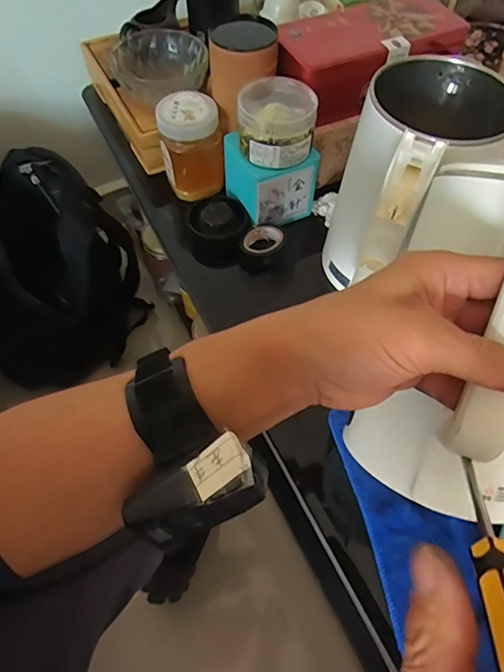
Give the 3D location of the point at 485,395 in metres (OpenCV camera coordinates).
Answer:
(0.120, 0.031, 0.233)

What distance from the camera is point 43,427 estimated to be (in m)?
0.240

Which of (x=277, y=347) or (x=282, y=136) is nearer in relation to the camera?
(x=277, y=347)

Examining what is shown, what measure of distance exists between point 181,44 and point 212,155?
18.2cm

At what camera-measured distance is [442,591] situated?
0.476 ft

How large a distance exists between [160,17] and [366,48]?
0.306m

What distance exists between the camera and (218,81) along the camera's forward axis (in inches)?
19.66

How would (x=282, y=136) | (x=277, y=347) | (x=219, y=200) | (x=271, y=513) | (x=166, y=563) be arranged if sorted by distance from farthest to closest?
(x=271, y=513), (x=166, y=563), (x=219, y=200), (x=282, y=136), (x=277, y=347)

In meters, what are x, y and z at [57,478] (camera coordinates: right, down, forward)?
(-0.101, 0.074, 0.237)

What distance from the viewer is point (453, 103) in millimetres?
401

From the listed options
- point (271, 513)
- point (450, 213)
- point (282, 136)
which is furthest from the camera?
point (271, 513)

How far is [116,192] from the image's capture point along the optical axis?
1.036 m

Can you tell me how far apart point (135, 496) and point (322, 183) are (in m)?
0.480

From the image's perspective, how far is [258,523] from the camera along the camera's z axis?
126.3 centimetres

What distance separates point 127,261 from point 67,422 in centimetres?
75.3

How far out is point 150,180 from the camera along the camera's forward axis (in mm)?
629

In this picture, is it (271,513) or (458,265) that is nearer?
(458,265)

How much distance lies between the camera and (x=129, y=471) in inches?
9.53

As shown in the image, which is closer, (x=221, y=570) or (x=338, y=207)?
(x=338, y=207)

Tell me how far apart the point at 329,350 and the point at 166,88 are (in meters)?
0.453

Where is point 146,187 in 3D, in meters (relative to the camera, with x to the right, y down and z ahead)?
(-0.149, -0.210, 0.643)

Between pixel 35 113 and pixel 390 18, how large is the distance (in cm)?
57.5

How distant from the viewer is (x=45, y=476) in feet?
0.776
